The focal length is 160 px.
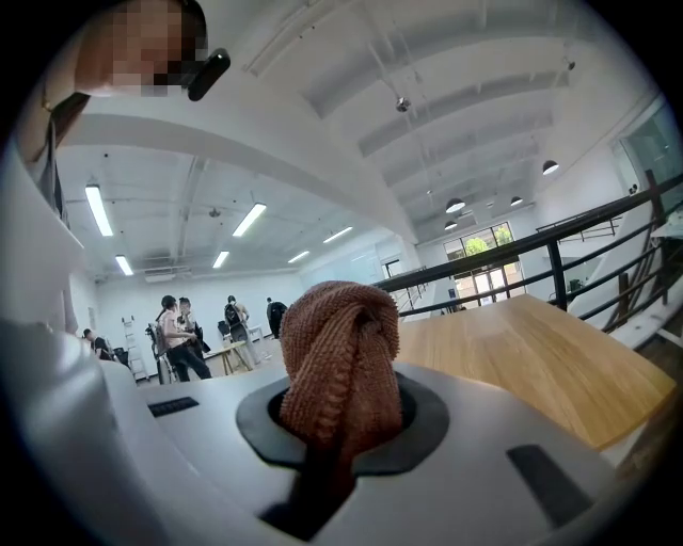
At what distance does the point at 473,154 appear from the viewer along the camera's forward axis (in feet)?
10.247

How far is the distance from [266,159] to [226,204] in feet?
10.806

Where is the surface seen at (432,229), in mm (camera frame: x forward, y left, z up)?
(6813, -4028, 2171)

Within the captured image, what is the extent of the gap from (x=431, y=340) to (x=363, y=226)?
21.270 feet

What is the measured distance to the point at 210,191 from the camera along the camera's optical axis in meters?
2.629

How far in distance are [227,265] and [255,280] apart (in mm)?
1471

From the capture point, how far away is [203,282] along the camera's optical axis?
5100mm

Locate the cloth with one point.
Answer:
(338, 353)

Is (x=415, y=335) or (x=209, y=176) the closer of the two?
(x=415, y=335)

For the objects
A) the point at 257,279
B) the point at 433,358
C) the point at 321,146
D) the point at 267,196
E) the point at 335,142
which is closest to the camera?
the point at 433,358

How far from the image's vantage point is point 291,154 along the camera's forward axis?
4.023 ft

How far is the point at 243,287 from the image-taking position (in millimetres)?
6386

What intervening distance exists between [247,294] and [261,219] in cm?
369.6

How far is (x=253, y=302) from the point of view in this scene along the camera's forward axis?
257.12 inches

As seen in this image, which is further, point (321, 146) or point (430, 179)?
point (430, 179)

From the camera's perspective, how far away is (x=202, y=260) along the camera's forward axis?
4862mm

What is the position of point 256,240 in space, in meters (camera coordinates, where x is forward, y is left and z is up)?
(5.524, 3.340, 1.353)

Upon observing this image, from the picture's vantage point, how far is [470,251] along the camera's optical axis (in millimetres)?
6331
